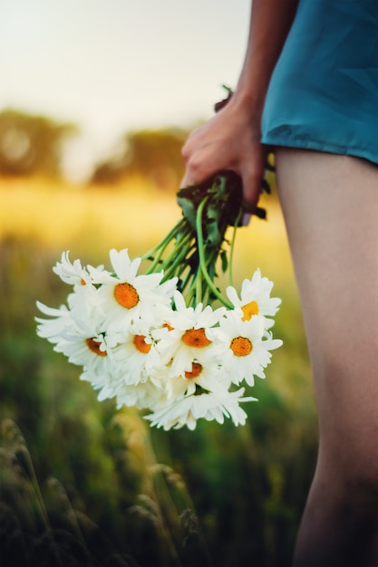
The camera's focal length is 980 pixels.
- Can you measure the green stem at (203, 255) to the white daisy at (201, 409)?
- Roughly 190 millimetres.
- the white daisy at (201, 409) vs the bundle of stems, which is further away
- That would be the bundle of stems.
- need width of the bundle of stems
- Something like 74 millimetres.
- What is the longest dimension of the white daisy at (201, 409)?
- close to 106 millimetres
- Could a parallel gripper set to 440 millimetres close around the bouquet of daisies? (yes/no)
- Yes
- How far does the bouquet of daisies lie from the point of view of this shot?
- Estimated at 907 millimetres.
